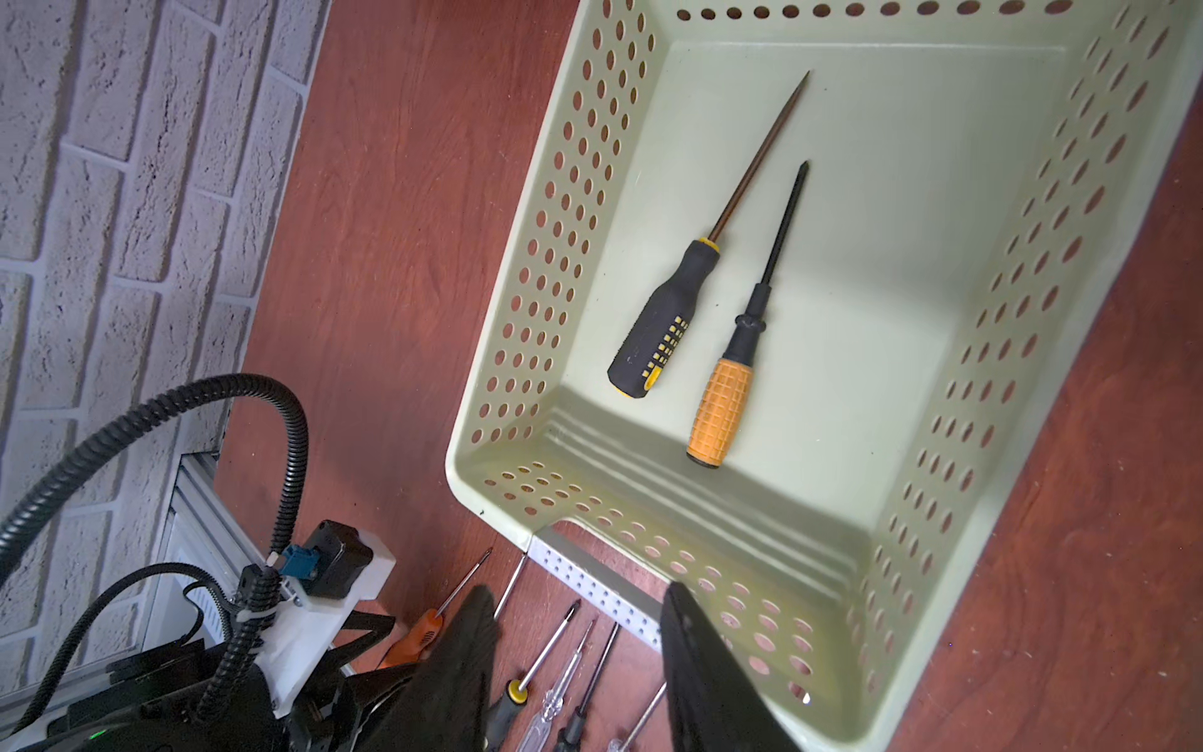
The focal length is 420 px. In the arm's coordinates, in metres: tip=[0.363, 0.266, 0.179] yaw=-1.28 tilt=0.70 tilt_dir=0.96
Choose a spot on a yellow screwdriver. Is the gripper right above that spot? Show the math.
Yellow screwdriver: pixel (719, 409)
Spot straight below the gripper: (722, 487)
Gap right in the picture: about 0.002 m
Gap up in the picture: about 0.042 m
Picture right, in the arm's axes = (cos(yaw), sin(yaw)) = (cos(-1.28), sin(-1.28)) = (0.287, -0.958)
Picture up, in the arm's axes = (-sin(yaw), cos(yaw)) = (0.958, 0.287)
Move = gap right * picture right + gap up * picture up = 0.002 * (0.287, -0.958) + 0.042 * (0.958, 0.287) = (0.041, 0.010) m
Target = tip + move = (0.363, 0.266) + (0.041, 0.010) = (0.404, 0.276) m
Distance to move = sqrt(0.041^2 + 0.010^2) = 0.042 m
Lined up (within 0.02 m)? 0.042 >= 0.02, so no
